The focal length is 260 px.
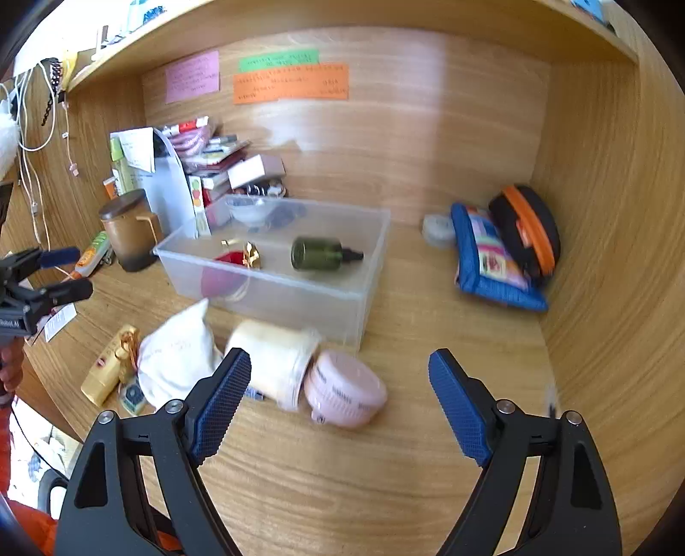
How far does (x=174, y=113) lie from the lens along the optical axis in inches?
15.31

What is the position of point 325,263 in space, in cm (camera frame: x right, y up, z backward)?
(-1.5, 2.4, -30.2)

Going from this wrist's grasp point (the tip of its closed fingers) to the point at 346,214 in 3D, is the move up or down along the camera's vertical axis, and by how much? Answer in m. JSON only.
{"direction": "up", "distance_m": 0.128}

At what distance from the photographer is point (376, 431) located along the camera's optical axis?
7.61 inches

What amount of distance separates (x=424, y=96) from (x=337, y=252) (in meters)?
0.276

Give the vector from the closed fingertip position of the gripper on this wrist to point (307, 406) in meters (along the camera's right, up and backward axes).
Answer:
(-0.028, -0.069, -0.081)

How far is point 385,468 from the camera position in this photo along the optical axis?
168 mm

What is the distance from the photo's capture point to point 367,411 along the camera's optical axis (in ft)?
0.549

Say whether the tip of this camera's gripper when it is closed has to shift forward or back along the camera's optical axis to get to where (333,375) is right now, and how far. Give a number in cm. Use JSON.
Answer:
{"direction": "forward", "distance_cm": 4.1}

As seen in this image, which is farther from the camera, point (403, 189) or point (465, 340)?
point (403, 189)

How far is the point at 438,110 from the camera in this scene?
0.315m

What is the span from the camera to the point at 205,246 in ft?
1.150

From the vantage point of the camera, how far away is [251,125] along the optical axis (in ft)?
1.295

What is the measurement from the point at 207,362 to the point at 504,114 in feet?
1.630

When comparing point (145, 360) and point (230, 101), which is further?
point (230, 101)

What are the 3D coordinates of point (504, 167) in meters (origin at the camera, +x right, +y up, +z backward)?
(0.269, 0.189, -0.335)

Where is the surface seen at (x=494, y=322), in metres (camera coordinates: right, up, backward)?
(0.192, -0.047, -0.283)

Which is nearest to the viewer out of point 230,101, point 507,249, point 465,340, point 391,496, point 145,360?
point 391,496

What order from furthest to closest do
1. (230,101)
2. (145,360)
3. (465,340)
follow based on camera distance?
(230,101), (465,340), (145,360)

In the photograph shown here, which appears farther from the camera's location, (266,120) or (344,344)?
(266,120)

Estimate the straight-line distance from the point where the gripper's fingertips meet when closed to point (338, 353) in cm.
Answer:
7.5

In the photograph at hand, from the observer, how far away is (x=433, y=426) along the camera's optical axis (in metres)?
0.194

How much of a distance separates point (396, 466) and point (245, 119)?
537 millimetres

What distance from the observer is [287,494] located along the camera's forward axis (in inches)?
5.90

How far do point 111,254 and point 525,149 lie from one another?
745 millimetres

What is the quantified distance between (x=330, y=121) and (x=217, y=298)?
319mm

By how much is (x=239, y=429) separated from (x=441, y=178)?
17.17 inches
